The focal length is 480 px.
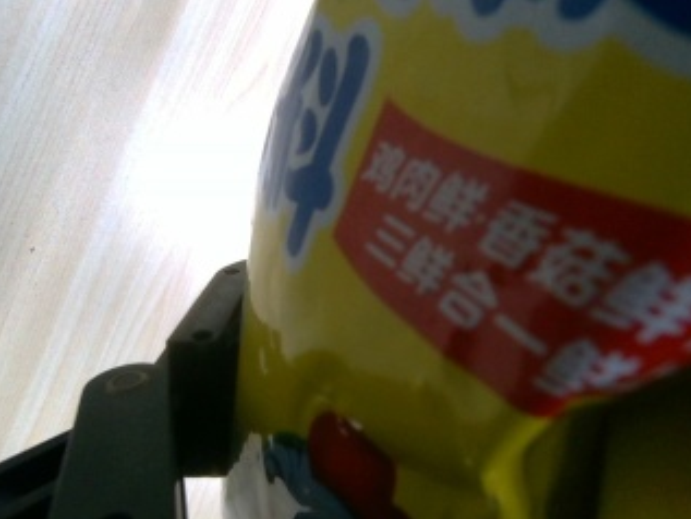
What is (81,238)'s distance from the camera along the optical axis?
0.198 metres

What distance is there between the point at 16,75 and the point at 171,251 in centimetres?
12.1

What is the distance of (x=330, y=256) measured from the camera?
62 mm

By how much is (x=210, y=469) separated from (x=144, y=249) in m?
0.172

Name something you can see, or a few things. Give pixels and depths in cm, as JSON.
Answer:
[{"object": "yellow bag", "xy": [539, 206], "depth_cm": 4.7}]

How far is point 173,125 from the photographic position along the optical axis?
225 mm

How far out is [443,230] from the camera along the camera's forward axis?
5.3 centimetres

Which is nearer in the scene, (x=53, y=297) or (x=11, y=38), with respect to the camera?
(x=11, y=38)

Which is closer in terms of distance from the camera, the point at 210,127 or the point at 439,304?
the point at 439,304

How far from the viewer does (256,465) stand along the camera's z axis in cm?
7.8

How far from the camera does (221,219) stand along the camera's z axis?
0.958ft

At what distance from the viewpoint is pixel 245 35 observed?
253mm

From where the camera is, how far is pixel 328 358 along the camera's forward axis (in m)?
0.063

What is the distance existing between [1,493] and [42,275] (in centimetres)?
13.4

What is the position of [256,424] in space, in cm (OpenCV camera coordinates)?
(-1.5, 2.7, 7.8)

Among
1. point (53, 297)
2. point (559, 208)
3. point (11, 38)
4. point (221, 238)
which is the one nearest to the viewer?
point (559, 208)

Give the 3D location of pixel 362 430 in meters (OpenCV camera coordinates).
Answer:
(0.002, 0.022, 0.061)
